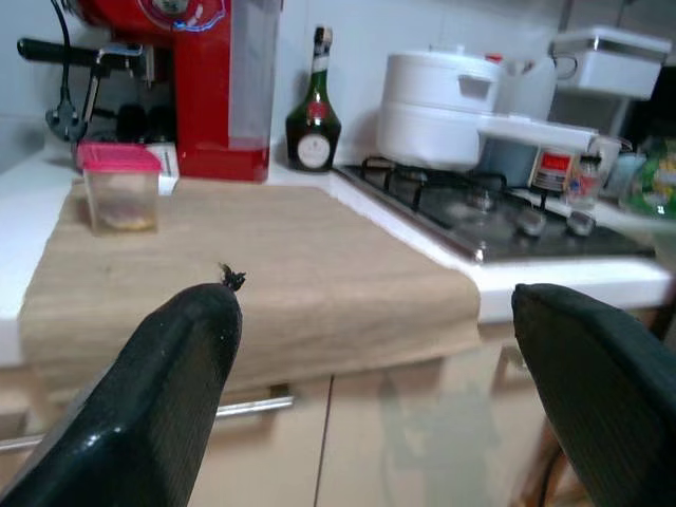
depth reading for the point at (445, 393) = 420 millimetres
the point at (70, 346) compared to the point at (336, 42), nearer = the point at (70, 346)
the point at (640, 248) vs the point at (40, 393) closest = the point at (40, 393)
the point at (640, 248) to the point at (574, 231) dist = 76 millimetres
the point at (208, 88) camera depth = 533 millimetres
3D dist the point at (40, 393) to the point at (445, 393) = 331 millimetres
